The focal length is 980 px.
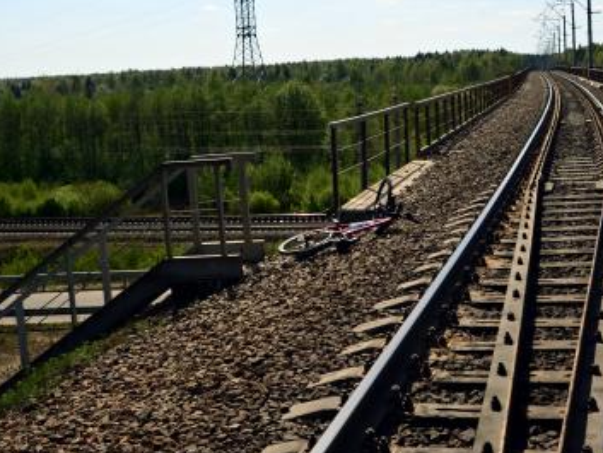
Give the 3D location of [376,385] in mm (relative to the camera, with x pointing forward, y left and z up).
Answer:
(4942, -378, -794)

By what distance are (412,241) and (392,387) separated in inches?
190

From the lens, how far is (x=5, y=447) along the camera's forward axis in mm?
5593

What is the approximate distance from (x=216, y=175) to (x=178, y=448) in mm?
5897

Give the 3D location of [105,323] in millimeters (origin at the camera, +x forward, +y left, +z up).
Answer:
(10343, 1990, -987)

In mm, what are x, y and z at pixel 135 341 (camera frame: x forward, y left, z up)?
(7853, 1276, -884)

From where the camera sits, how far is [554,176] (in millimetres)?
13707

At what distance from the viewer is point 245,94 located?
239 feet

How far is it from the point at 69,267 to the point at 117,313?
69 centimetres

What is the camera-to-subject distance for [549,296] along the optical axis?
6834 millimetres

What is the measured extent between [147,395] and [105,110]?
7138 centimetres

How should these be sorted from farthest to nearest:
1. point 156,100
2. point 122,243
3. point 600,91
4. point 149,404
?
1. point 156,100
2. point 600,91
3. point 122,243
4. point 149,404

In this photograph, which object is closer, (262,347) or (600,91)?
(262,347)

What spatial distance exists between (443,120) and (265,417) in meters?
18.3

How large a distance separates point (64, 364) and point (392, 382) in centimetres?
429

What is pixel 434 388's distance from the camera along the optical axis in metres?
5.14

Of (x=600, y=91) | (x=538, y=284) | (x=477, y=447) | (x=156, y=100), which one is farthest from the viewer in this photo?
(x=156, y=100)

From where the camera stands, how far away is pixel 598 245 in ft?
26.7

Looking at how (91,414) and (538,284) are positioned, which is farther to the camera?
(538,284)

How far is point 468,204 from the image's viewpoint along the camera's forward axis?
1178 cm

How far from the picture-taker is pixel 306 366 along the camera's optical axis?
5.86 meters

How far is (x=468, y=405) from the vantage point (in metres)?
4.77

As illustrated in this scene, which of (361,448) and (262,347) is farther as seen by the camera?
(262,347)
